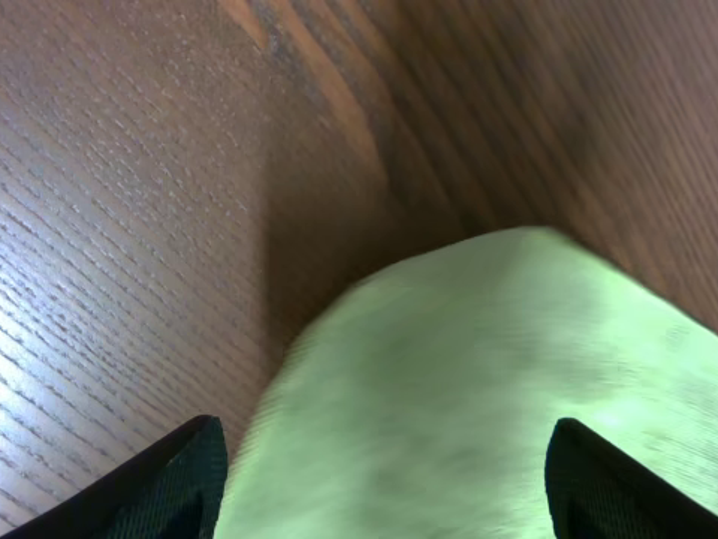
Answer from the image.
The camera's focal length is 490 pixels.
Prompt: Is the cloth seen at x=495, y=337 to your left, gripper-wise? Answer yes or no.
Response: no

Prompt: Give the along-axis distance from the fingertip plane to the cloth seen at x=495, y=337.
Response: 0.105 metres

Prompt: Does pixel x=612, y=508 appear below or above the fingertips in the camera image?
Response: below

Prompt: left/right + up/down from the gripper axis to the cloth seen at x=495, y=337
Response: 0.049 metres right, 0.046 metres down

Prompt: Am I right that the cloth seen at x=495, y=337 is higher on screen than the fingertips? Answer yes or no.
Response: yes

